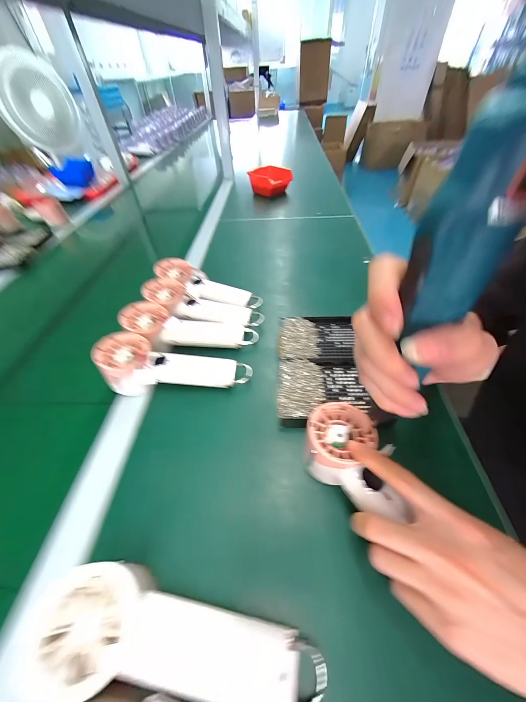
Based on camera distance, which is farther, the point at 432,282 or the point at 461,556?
the point at 461,556

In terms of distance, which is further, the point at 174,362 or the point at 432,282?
the point at 174,362

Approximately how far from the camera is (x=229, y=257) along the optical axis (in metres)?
0.873

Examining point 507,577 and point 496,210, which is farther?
point 507,577

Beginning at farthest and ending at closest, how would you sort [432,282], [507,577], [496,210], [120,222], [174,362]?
[120,222]
[174,362]
[507,577]
[432,282]
[496,210]

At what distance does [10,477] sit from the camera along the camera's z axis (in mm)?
336

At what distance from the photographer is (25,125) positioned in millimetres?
1132

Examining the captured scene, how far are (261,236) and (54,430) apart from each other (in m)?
0.720

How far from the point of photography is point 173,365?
0.339 m

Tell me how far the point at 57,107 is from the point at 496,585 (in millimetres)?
1856

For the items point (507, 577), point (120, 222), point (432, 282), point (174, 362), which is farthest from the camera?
point (120, 222)

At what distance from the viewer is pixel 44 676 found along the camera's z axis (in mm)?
150

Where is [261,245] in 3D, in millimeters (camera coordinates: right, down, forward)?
(-4, -352, 841)

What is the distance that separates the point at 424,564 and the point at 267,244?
843 millimetres

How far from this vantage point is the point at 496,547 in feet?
0.520

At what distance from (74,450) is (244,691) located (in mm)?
357

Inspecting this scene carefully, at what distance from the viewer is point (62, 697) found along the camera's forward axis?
0.473 ft

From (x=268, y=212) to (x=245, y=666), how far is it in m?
1.219

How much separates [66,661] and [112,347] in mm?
280

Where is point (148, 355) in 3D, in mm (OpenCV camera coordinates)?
(-150, 6, 331)

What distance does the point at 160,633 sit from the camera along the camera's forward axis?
0.174 m

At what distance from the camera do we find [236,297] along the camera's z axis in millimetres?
456

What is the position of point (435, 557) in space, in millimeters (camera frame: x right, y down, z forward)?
(112, 134, 164)
